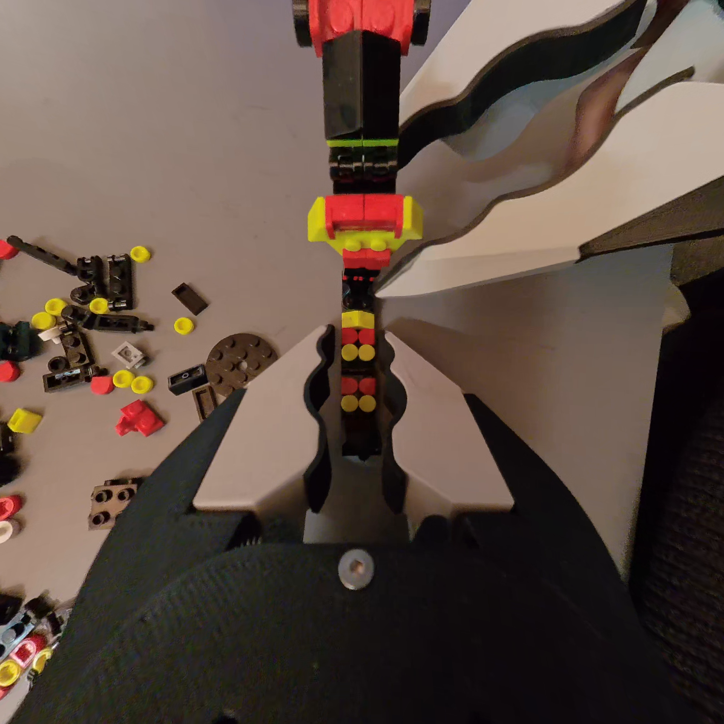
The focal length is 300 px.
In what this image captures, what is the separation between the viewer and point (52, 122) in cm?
16.2

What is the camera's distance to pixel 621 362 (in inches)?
6.63

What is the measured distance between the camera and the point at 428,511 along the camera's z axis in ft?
0.224

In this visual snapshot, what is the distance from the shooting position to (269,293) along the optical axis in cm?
15.5

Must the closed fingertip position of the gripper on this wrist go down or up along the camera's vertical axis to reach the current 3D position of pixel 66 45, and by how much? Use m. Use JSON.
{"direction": "up", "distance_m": 0.166}

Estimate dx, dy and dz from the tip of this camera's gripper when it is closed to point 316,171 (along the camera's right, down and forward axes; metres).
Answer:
(-0.026, -0.095, 0.022)

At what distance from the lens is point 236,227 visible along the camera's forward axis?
0.161m

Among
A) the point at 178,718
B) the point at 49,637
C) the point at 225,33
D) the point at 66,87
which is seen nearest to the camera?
the point at 178,718

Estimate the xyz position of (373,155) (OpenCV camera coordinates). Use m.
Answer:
(0.003, -0.048, 0.071)

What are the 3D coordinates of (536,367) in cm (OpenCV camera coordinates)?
(9.3, 0.3, 16.3)

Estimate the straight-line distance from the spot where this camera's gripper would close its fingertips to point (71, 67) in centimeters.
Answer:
22.3

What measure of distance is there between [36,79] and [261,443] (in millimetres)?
250

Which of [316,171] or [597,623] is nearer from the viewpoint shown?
[597,623]

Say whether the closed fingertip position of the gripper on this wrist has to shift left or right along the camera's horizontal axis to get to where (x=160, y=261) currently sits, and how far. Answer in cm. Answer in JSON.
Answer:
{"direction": "left", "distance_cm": 10.1}

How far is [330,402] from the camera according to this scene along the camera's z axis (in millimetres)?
147

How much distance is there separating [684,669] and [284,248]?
242mm

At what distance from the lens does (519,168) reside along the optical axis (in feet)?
0.624

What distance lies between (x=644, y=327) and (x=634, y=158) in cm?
14.2

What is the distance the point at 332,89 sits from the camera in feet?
0.212

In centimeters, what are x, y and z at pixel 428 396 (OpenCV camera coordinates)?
(2.1, 1.0, 9.3)

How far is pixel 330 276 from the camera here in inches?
6.36

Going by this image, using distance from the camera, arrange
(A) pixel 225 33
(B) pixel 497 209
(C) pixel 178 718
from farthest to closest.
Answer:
(A) pixel 225 33 > (B) pixel 497 209 > (C) pixel 178 718

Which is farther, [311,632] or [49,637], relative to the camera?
[49,637]

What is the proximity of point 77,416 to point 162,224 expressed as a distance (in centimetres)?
10.0

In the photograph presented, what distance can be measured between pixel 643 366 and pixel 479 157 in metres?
0.144

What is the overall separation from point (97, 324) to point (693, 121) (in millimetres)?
211
